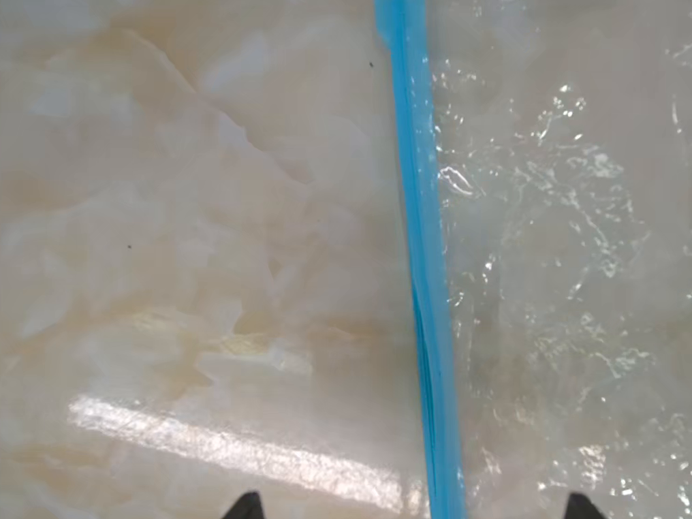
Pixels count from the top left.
So how far away from us is the surface at [614, 491] in this picture, in m? Reply in plain English.
Answer:
Somewhere near 0.140 m.
Which is the far one, the surface at [50, 344] or the surface at [527, 293]? Reply in plain English.
Answer:
The surface at [50, 344], by depth.
Say how far the surface at [255, 450] is from the surface at [201, 113]. Answer in m. Reply in plain English.
Answer:
About 0.102 m, straight-line.
What depth would a depth sensor at the camera report for the surface at [255, 450], in m? Reply in plain English.
Answer:
Somewhere near 0.157 m.
Need depth of the surface at [4, 340] from the camera. Answer in m. Reply in plain English.
Answer:
I'd say 0.166 m.
